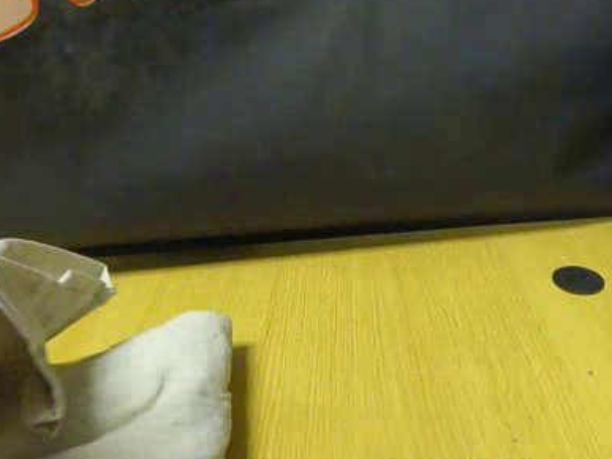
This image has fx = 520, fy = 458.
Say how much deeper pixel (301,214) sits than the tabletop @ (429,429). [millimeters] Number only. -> 224
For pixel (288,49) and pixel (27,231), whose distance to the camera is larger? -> pixel (27,231)
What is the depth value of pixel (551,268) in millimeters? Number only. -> 463
